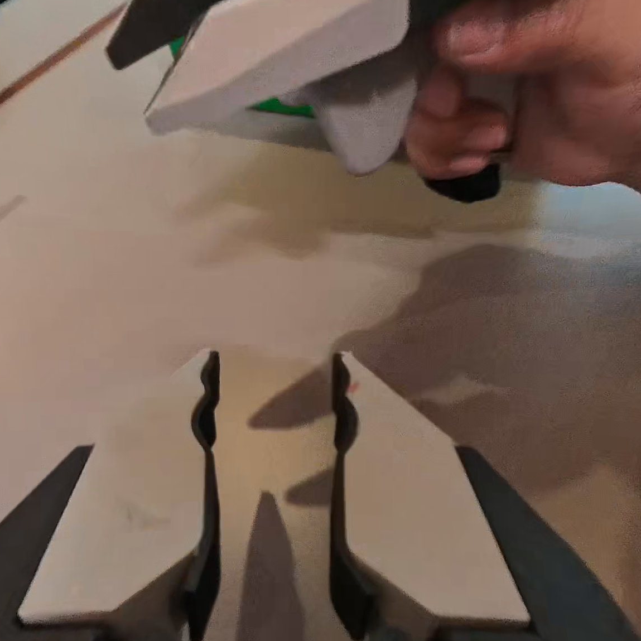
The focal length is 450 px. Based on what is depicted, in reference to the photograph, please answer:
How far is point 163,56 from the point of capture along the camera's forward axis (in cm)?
45.2

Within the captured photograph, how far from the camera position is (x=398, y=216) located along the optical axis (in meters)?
0.294

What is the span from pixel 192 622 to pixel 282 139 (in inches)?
12.52

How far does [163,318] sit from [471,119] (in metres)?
0.170

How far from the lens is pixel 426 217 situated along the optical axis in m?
0.293

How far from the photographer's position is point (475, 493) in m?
0.081

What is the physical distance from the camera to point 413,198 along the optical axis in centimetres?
30.4

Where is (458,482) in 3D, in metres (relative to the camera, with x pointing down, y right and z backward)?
(0.031, 0.026, -0.084)

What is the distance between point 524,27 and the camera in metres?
0.141

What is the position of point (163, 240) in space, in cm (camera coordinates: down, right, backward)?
(-4.7, -10.2, -28.9)

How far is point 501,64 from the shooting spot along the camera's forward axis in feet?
0.484

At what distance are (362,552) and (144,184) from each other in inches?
12.56

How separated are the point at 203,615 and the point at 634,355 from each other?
22.1 centimetres

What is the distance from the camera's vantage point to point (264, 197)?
1.022 ft

